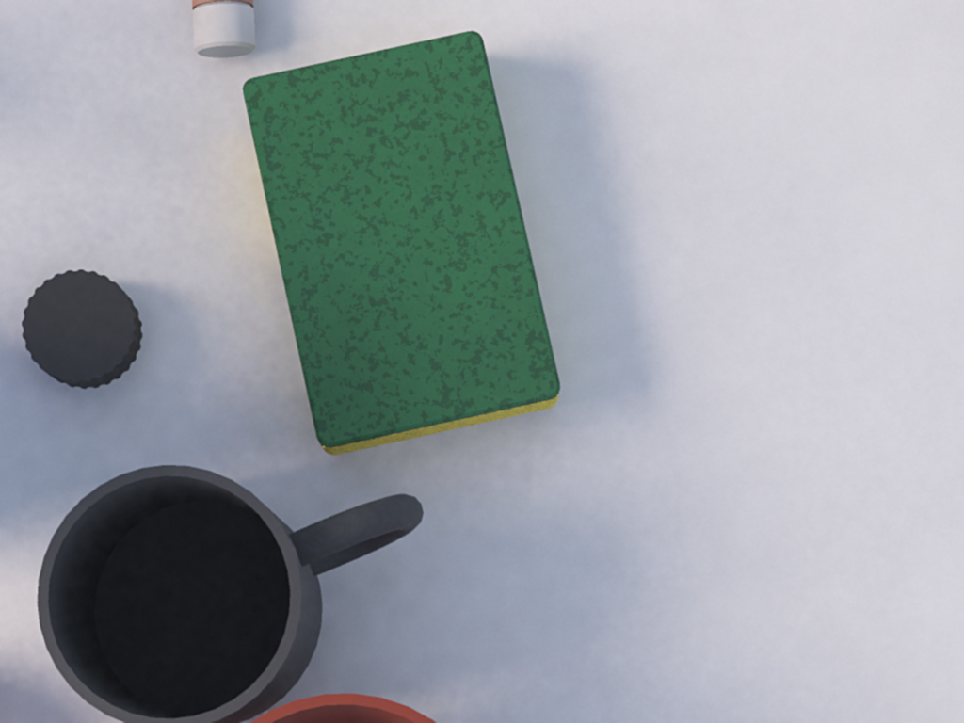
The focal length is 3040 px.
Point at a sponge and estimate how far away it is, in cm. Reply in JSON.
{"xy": [401, 243], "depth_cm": 89.4}
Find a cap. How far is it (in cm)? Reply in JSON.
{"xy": [82, 329], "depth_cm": 90.5}
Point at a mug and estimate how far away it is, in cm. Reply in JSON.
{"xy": [194, 593], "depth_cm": 91.1}
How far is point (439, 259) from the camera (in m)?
0.893
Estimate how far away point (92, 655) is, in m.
0.880
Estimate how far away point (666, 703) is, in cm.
91.0
